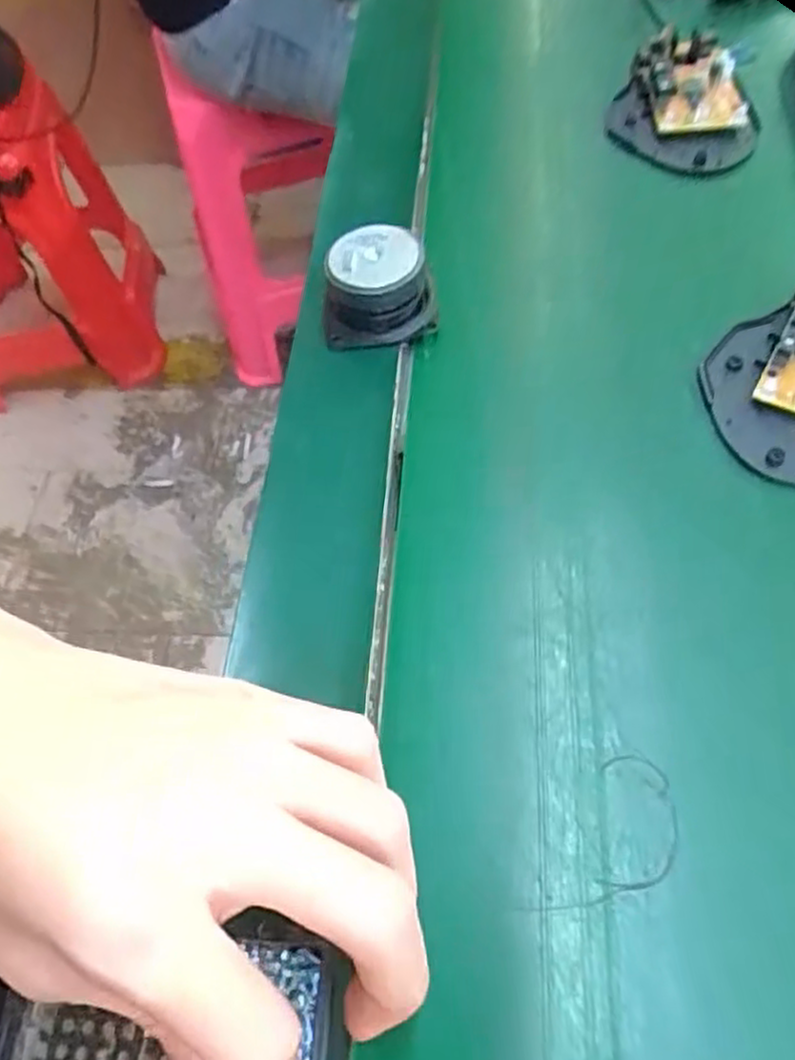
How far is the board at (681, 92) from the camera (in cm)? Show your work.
Opposite edges: (604, 122), (758, 122)
Physical span ≈ 8.2 cm
Apparent span = 758 - 604 = 154 px
Focal length ≈ 740 px
Distance from the camera = focal length · physical span / apparent span = 740 · 8.2 / 154 = 39.4 cm
